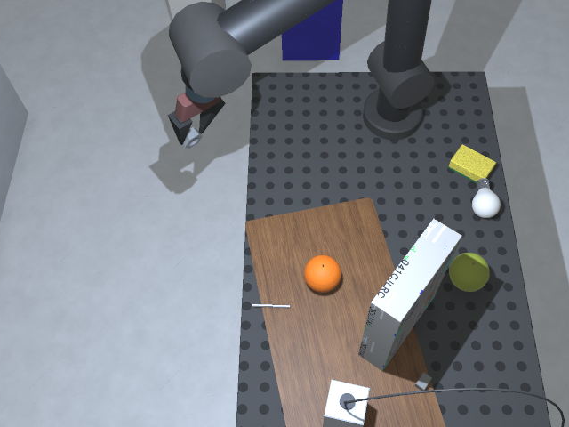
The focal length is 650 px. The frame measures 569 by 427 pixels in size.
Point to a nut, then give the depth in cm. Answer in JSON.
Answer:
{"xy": [192, 138], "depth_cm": 131.0}

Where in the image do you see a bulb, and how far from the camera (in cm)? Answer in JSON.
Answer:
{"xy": [485, 200], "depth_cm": 137.3}

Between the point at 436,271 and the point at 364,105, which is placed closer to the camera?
the point at 436,271

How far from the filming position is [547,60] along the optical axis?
245.2 cm

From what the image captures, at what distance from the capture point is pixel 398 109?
147.2 centimetres

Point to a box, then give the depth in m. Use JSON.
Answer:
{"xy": [407, 294], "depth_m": 1.040}

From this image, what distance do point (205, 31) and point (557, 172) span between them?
1587 mm

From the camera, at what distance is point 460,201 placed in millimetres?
1439

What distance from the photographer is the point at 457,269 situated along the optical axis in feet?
4.24

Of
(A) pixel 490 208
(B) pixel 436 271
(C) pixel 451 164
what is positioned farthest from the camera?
(C) pixel 451 164

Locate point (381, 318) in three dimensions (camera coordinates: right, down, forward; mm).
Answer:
(159, 172, 1056)

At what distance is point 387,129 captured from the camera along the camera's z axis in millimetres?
1499

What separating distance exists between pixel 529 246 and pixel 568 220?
0.17 metres

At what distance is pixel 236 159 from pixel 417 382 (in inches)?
48.34

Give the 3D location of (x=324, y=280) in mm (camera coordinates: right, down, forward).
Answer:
(80, 133, 1284)

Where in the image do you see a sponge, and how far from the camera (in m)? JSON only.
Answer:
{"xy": [471, 164], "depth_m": 1.450}

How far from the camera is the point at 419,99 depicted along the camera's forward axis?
1433mm

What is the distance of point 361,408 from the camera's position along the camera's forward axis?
3.679 feet

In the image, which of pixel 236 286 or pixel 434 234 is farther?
pixel 236 286

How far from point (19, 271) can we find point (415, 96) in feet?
4.51

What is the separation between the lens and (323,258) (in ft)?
4.27
